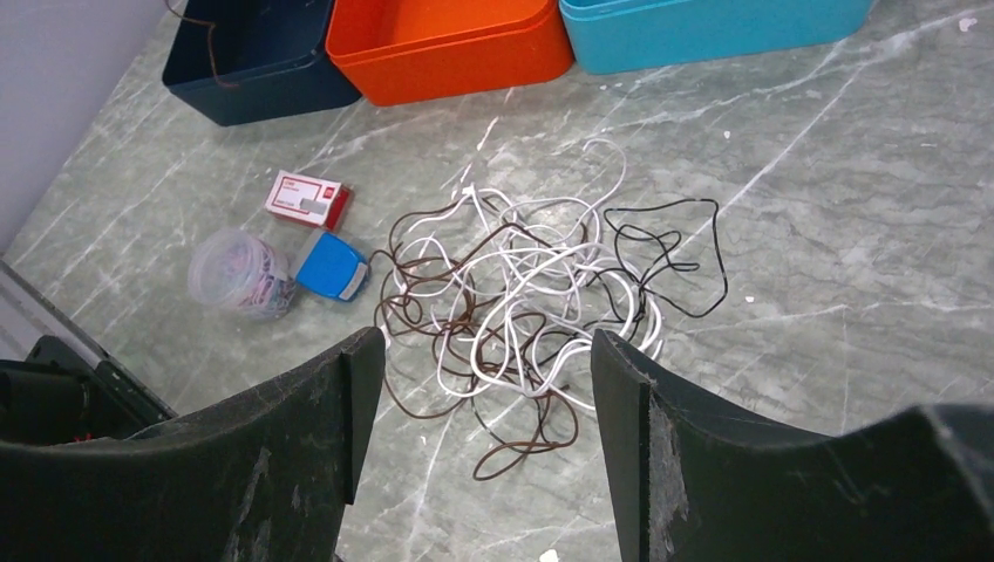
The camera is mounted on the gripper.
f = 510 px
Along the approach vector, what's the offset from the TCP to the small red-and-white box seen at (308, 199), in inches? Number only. 8.9
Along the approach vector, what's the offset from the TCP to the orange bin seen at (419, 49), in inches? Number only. 10.9
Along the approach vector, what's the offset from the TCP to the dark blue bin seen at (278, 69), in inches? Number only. 12.2
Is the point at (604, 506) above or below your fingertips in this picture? Below
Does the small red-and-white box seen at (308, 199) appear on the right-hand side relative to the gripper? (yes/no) No
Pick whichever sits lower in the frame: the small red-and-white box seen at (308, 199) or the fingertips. The fingertips
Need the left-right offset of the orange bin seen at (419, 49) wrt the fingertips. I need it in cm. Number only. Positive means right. -5.8
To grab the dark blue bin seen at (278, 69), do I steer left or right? left
